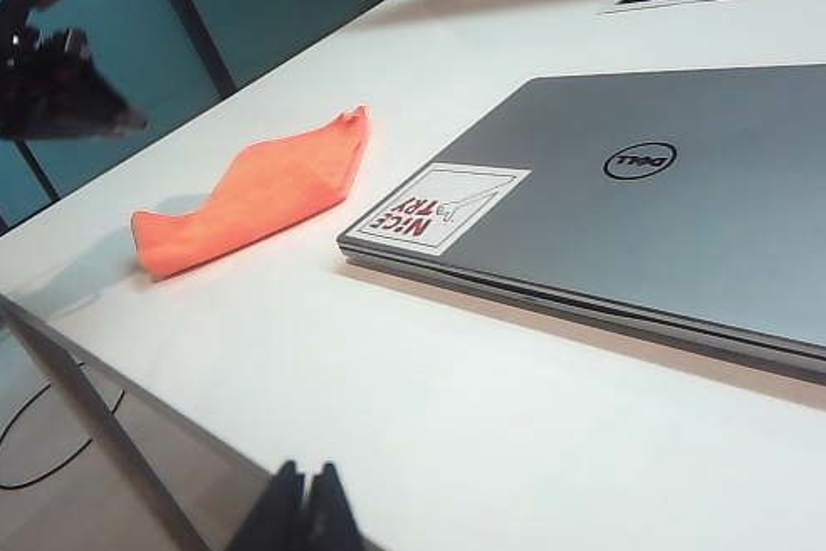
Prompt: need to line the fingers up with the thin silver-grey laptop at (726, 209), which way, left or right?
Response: Pretty sure it's right.

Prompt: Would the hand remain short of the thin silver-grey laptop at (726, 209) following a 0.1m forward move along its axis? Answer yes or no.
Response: Yes

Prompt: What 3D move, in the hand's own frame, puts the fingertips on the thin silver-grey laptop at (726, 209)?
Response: Shift 0.167m to the right, 0.114m down and 0.249m forward.

